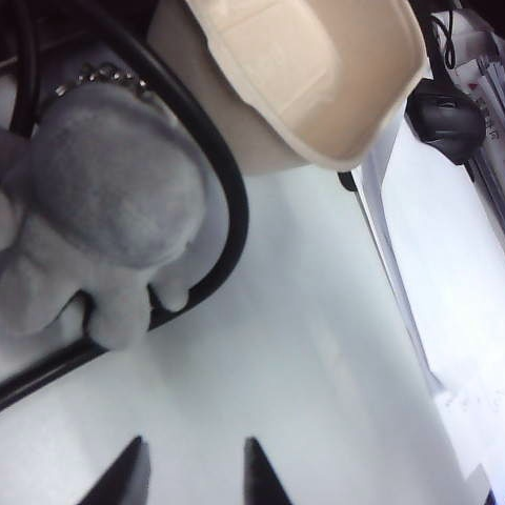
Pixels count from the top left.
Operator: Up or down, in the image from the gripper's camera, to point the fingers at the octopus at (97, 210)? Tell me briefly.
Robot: Up, in its own frame.
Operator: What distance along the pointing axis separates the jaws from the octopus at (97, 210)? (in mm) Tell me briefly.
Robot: Around 53mm to go.
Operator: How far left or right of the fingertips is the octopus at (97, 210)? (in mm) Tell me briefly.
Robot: For the octopus at (97, 210): 30mm to the left.
